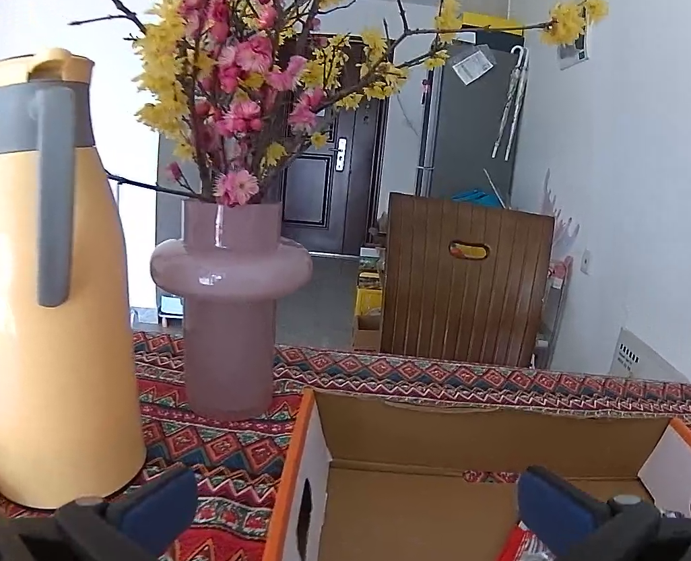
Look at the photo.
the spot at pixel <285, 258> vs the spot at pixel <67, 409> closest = The spot at pixel <67, 409>
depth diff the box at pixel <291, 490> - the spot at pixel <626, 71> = -127 centimetres
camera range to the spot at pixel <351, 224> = 488 centimetres
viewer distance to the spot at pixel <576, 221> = 198 centimetres
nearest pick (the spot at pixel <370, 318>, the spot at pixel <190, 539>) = The spot at pixel <190, 539>
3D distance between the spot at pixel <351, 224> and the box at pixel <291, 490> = 466 centimetres
